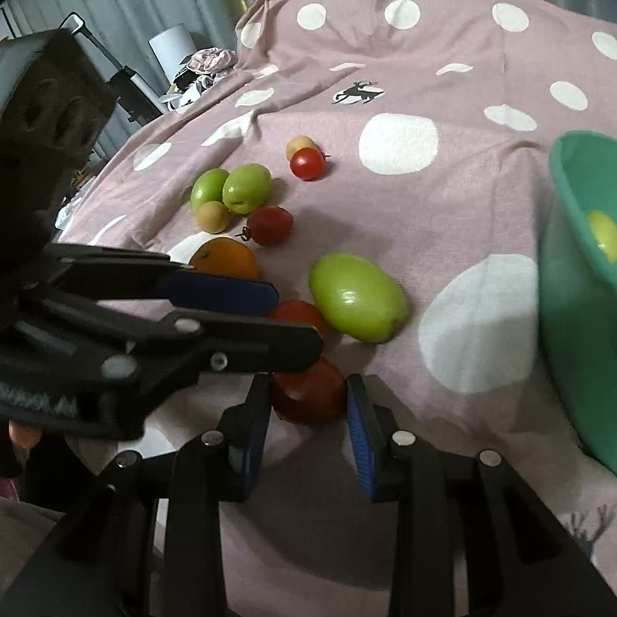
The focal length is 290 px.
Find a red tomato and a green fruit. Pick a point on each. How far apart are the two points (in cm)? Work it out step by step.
Red tomato: at (307, 163), depth ≈ 21.5 cm
Green fruit: at (362, 303), depth ≈ 12.4 cm
Difference across the image ≈ 11.7 cm
Depth difference = 21.5 - 12.4 = 9.1 cm
Distance = √(difference across the image² + depth difference²) = √(11.7² + 9.1²) = 14.8 cm
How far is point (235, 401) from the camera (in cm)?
14.0
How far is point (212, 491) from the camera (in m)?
0.060
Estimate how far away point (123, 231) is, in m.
0.215
